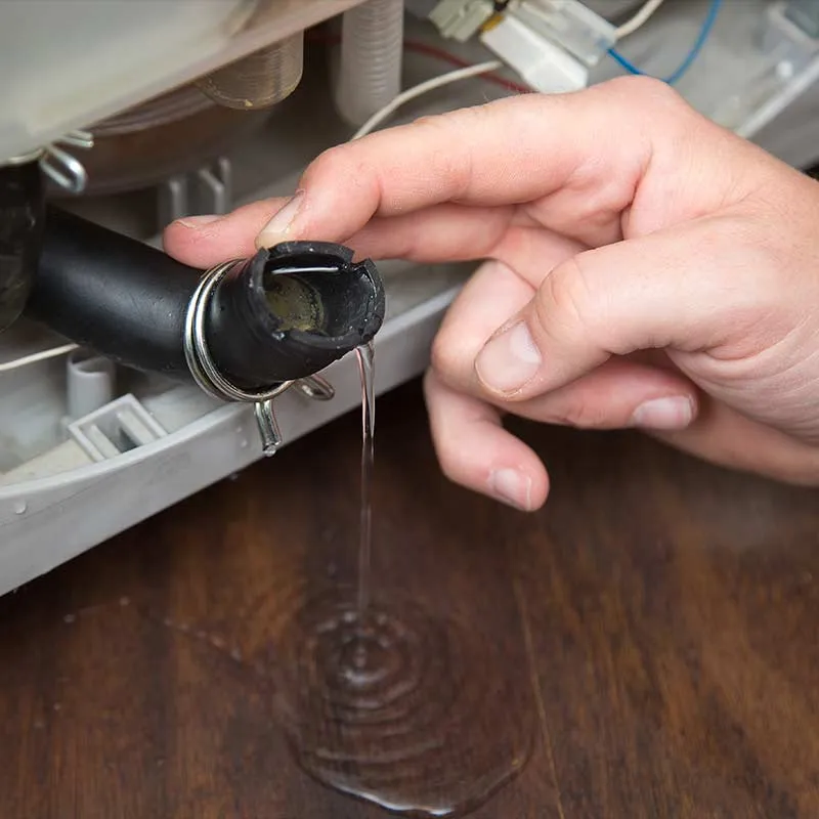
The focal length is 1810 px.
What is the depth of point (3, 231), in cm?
37.5
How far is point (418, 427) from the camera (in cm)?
53.4
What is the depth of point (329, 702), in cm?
47.0
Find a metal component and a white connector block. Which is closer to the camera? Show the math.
Metal component: at (220, 382), depth ≈ 41.1 cm
White connector block: at (535, 57), depth ≈ 49.1 cm
Compare the depths: 41.1 < 49.1
Closer to the camera: metal component
